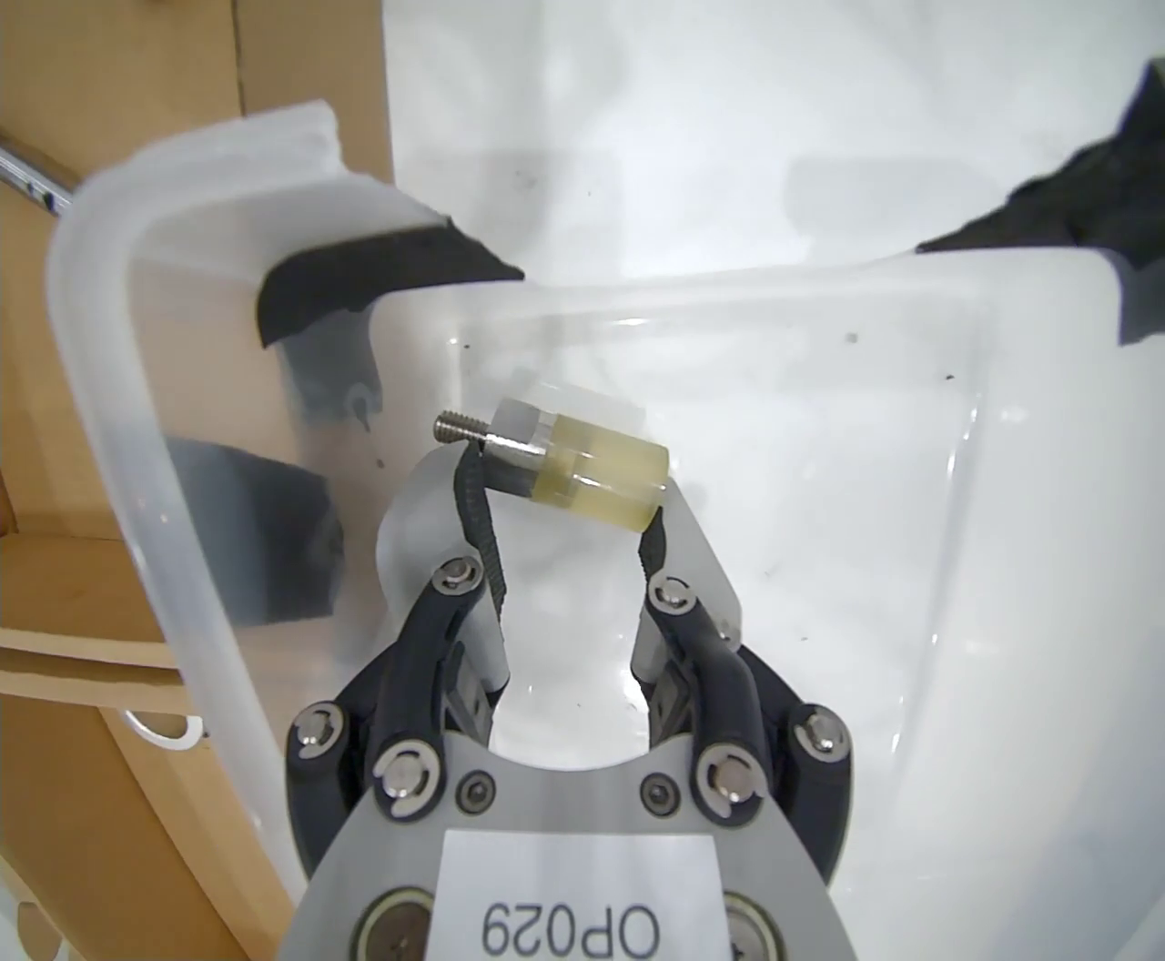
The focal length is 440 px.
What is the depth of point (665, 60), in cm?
11.3
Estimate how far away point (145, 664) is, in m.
0.105
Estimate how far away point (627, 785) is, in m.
0.060
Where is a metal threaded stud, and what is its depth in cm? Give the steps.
Pixel: (450, 425)
Endpoints: (433, 427), (488, 427)
Span in the image = 488 − 433 = 55 px
True span ≈ 1.5 cm
Distance = focal length × true span / span in the image = 440 × 1.5 / 55 = 12.0 cm
